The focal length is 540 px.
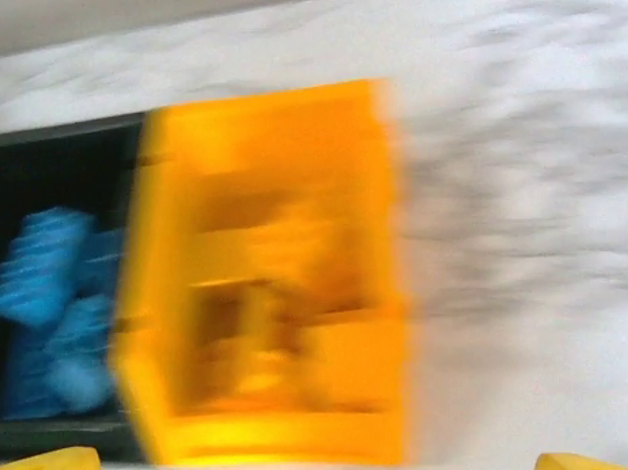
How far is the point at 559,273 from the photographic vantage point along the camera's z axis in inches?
11.24

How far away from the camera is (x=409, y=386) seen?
0.274m

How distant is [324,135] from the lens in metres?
0.294

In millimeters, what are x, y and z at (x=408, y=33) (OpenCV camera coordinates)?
(67, -142, 388)

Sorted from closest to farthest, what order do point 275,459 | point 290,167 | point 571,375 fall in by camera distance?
point 275,459
point 571,375
point 290,167

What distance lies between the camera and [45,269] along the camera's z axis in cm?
29.3

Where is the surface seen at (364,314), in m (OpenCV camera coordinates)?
(0.024, 0.037, 0.249)

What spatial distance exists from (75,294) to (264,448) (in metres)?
0.149

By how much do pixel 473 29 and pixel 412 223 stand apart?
0.156 metres

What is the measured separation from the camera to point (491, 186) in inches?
12.54

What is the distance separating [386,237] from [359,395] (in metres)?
0.071

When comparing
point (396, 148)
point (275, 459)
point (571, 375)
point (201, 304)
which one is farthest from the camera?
point (396, 148)

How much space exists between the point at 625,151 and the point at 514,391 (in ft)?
0.516

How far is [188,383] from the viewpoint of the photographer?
262mm

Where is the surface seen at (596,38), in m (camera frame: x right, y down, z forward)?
(0.182, -0.126, 0.352)

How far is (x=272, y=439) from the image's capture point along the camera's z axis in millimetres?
237

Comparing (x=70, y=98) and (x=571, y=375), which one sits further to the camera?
(x=70, y=98)

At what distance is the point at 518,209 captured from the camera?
1.010 feet

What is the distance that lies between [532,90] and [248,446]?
0.273 metres

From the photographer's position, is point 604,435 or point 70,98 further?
point 70,98

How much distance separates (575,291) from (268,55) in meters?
0.269

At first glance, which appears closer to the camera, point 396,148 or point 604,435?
point 604,435

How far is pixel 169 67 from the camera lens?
0.425m
